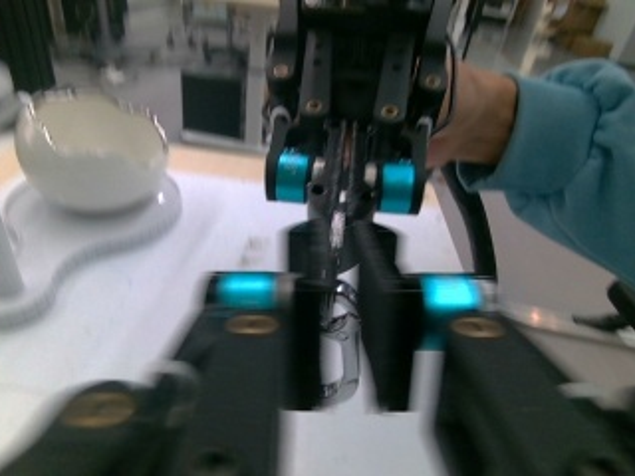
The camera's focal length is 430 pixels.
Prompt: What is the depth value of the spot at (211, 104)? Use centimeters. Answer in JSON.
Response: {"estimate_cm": 202.6}

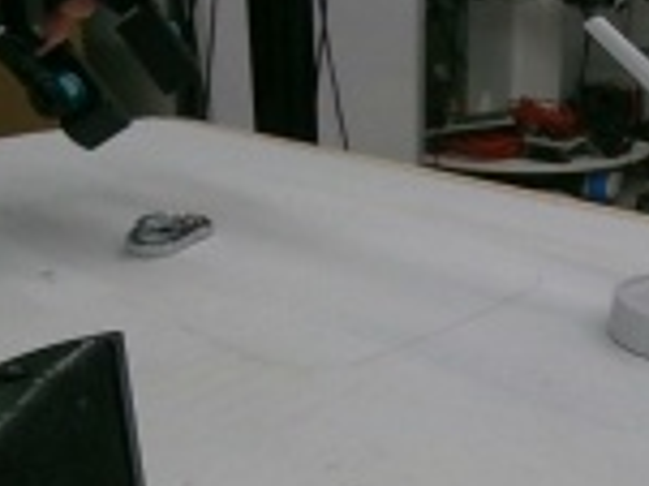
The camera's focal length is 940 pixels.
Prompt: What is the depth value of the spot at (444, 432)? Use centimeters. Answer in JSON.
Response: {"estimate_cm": 27.2}

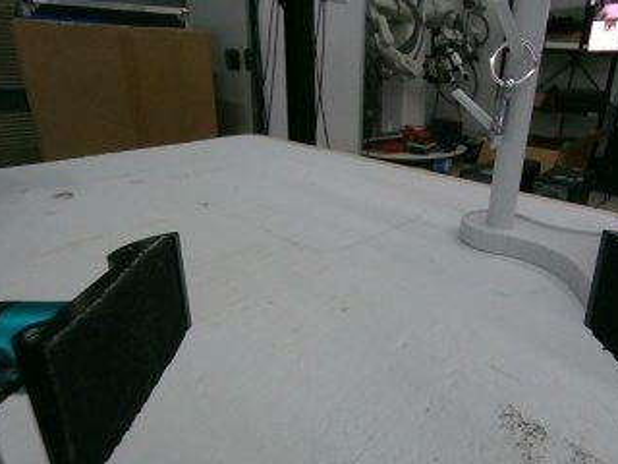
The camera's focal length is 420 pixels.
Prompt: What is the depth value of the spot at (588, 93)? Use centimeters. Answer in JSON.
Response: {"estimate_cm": 253.2}

